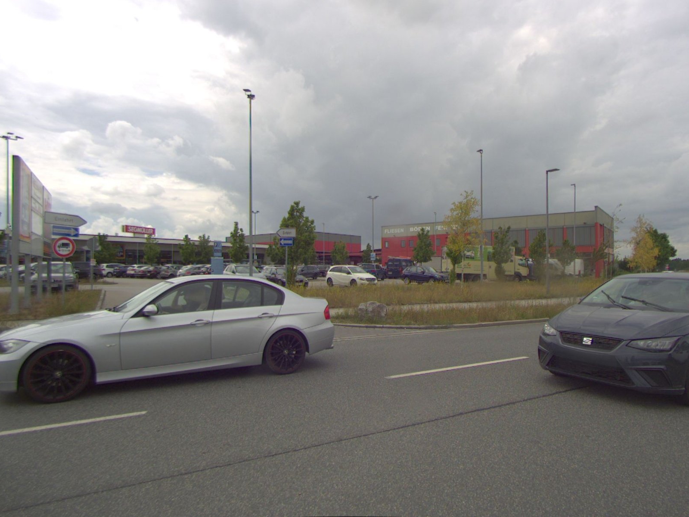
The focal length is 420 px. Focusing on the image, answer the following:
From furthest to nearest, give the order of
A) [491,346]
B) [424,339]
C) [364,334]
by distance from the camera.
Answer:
[424,339], [491,346], [364,334]

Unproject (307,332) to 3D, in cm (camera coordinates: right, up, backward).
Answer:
(-55, -106, -635)

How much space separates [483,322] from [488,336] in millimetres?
2867

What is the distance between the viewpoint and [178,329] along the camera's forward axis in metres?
5.48

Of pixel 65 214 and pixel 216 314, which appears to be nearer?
pixel 216 314

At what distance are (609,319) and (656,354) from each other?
1.80ft

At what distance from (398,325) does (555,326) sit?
640cm

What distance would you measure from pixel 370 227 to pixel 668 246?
49.7 meters

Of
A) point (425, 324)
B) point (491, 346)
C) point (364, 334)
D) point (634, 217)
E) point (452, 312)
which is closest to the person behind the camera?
point (364, 334)

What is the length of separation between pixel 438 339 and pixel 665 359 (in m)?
4.85

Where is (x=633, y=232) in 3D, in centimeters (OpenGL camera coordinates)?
(3050, 265, -4416)

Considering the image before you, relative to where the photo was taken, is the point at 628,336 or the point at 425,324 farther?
the point at 425,324

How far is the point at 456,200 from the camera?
23.0 m

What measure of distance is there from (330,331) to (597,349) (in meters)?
3.83

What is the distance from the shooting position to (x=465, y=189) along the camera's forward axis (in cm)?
2256

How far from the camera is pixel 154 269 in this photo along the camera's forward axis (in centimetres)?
4793

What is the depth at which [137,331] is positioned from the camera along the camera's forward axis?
5.22m

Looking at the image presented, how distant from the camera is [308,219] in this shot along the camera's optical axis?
79.5 feet

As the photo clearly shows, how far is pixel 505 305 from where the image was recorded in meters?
15.2

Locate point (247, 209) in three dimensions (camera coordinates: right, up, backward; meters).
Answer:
(-5.24, 2.57, -23.12)

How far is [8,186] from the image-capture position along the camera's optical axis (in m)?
12.7

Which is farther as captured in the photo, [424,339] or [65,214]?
[65,214]

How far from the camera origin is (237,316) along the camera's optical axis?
588 centimetres
